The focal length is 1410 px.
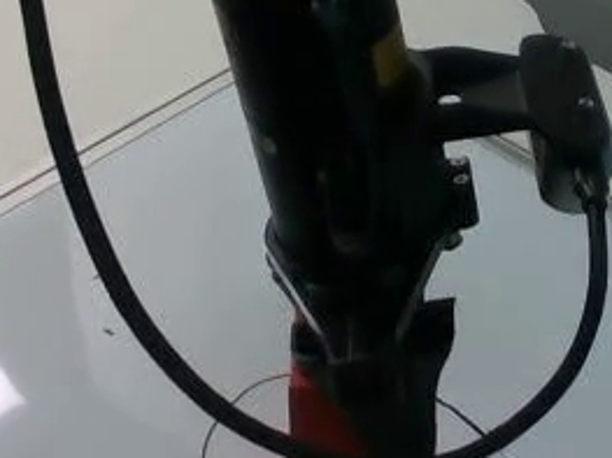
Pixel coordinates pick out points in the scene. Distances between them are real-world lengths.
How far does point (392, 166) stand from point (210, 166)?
0.34 metres

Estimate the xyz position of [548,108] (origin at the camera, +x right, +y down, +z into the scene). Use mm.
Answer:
(78, -40, 457)

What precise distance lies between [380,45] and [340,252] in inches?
2.84

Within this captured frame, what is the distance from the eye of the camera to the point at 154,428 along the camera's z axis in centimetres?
62.4

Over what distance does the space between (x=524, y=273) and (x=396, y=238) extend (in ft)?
0.90

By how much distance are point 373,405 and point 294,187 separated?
0.08 meters

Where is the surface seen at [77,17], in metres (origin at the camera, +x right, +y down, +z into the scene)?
(-0.134, -0.125, 0.869)

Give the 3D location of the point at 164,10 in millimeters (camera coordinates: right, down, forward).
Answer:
(-85, -132, 881)

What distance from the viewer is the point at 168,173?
2.485 feet

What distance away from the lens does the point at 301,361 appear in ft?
1.62

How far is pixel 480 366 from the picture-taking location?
25.97 inches

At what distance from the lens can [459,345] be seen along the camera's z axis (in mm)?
670

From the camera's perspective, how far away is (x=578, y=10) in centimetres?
94.0

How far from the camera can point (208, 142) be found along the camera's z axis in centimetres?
77.9

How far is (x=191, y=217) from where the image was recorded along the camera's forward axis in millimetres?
732

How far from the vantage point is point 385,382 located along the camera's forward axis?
1.533 ft

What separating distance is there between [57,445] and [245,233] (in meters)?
0.16
